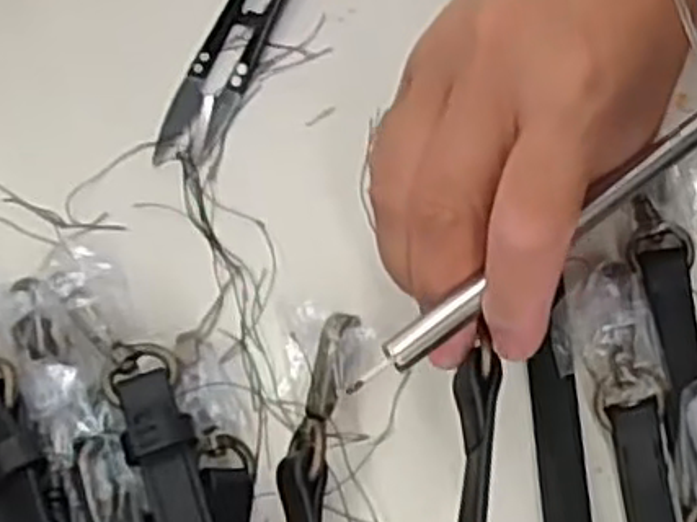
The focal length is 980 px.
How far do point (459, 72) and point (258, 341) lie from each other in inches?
5.13

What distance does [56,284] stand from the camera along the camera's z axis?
335 mm

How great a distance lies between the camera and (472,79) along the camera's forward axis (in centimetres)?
25.8

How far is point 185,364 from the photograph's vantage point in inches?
13.11

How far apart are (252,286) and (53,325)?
0.208ft

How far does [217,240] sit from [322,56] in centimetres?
8.1

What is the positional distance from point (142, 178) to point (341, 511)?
5.48 inches

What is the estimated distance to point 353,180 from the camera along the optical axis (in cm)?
36.4

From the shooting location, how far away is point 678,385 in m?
0.309

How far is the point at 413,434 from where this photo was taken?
329 millimetres

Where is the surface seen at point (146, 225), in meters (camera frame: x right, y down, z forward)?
(-0.068, -0.012, 0.365)

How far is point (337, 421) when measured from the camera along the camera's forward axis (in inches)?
13.11

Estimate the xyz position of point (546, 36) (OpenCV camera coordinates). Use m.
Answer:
(0.052, -0.058, 0.249)

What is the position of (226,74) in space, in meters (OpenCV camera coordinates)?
(-0.042, -0.069, 0.376)

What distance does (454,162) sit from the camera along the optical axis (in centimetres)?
25.9

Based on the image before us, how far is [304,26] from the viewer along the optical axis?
38.0 centimetres

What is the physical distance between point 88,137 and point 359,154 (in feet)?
0.322

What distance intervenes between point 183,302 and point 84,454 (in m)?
0.063
